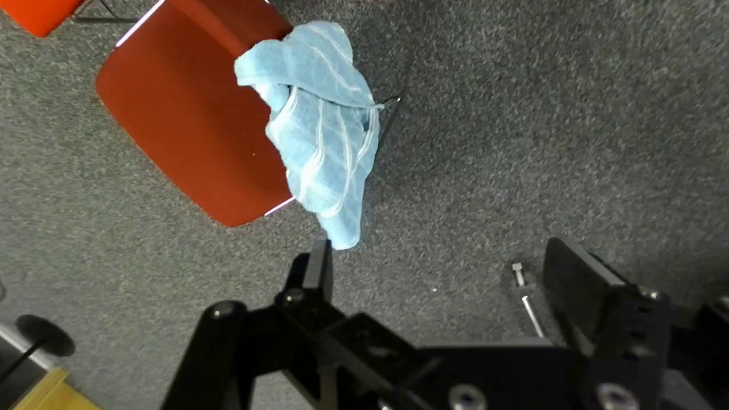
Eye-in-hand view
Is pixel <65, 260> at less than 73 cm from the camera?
Nope.

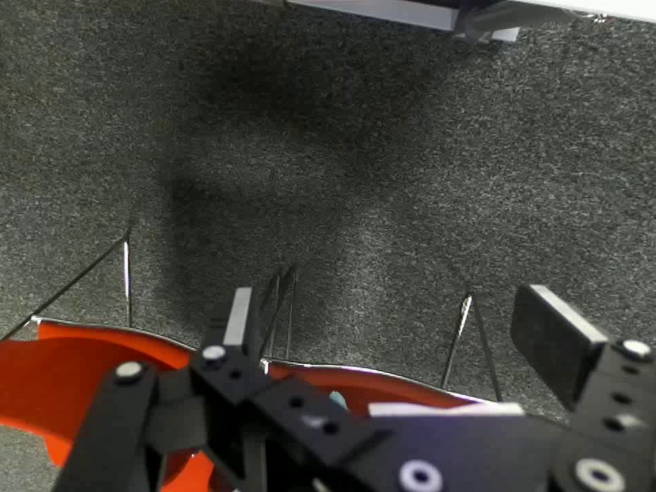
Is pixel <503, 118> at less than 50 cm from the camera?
Nope.

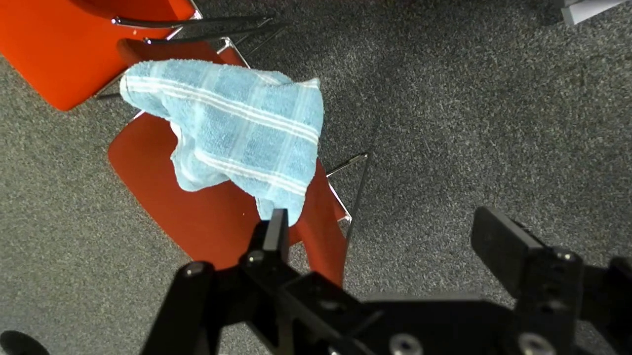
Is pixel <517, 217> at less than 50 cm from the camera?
Nope.

